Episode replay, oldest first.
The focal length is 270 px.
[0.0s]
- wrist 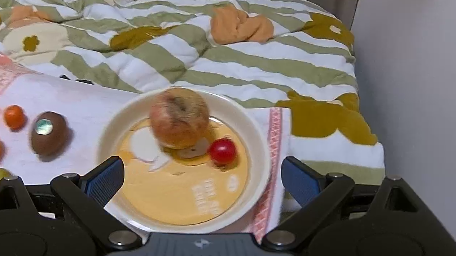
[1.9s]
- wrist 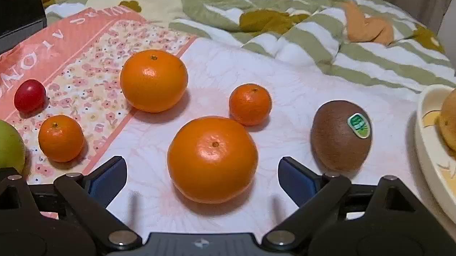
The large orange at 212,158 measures 5.7 cm across.
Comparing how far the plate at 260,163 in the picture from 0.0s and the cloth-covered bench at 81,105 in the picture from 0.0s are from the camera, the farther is the cloth-covered bench.
